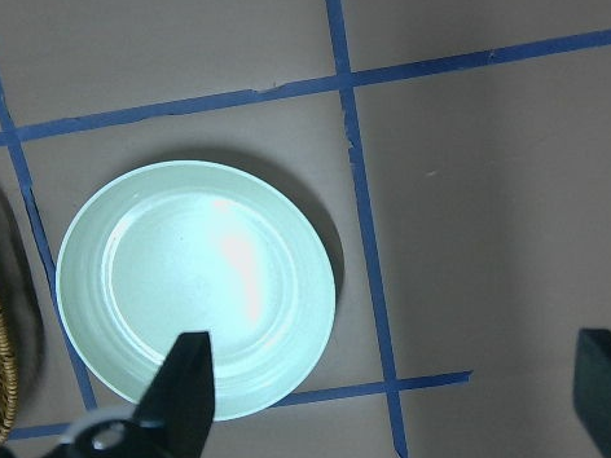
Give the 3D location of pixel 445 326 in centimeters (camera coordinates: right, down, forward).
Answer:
(10.6, 7.4, 45.4)

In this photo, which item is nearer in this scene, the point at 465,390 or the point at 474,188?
the point at 474,188

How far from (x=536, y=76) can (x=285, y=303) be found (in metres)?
0.24

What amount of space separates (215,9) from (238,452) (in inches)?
13.45

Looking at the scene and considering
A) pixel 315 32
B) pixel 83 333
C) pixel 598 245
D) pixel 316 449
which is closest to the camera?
pixel 315 32

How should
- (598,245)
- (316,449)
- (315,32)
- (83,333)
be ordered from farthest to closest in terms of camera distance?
(316,449) > (83,333) > (598,245) > (315,32)

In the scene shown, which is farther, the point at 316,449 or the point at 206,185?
the point at 316,449

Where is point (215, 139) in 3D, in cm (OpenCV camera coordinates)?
(-6.2, -6.3, 42.5)

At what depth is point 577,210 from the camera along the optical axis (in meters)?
0.42

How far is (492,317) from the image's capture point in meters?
0.45

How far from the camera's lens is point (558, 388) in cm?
46.3

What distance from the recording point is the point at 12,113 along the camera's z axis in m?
0.43

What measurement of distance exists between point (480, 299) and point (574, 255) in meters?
0.07

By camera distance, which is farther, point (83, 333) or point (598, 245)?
point (83, 333)

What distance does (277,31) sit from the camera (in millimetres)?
399

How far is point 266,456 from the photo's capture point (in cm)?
50.3

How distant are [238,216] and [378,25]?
0.16 m

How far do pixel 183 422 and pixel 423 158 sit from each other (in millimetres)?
323

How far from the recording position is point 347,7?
0.39 metres

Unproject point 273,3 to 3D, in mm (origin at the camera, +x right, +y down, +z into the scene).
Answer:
(-21, -148, 393)

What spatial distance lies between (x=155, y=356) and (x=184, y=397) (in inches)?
14.25

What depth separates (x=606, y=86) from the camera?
0.39 meters

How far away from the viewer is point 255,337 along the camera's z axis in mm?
458
